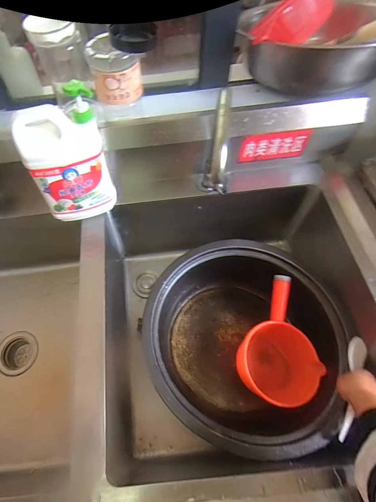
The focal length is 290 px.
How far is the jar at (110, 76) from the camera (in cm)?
59.8
